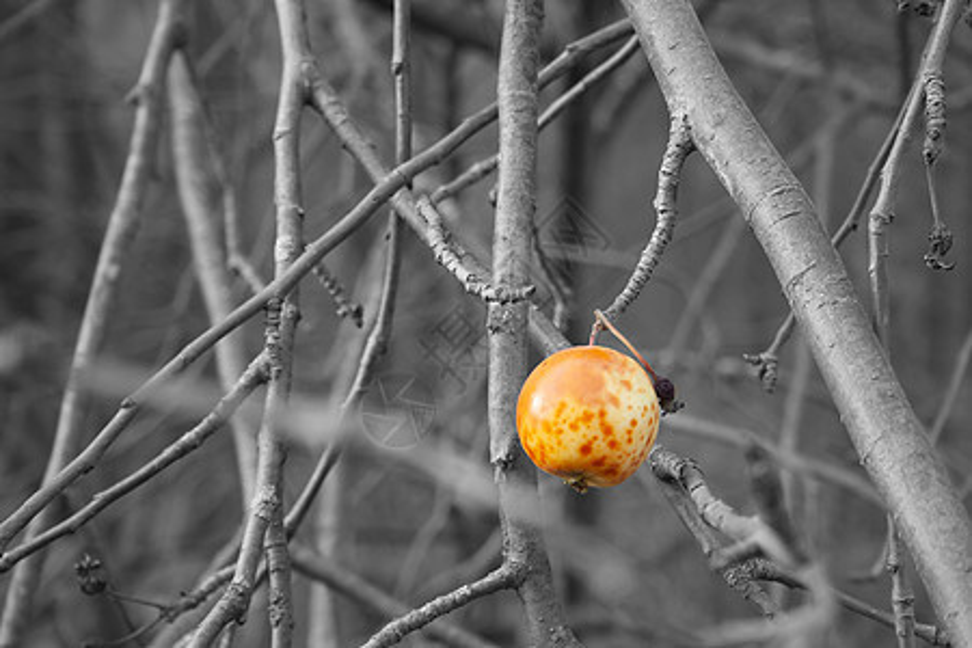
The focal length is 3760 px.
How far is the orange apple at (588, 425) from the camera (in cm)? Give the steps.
Opposite edges: (516, 416), (661, 416)
Actual span ≈ 3.9 cm
Span in the image = 661 - 516 = 145 px
Depth = focal length · actual span / span in the image = 3760 · 3.9 / 145 = 101.1 cm
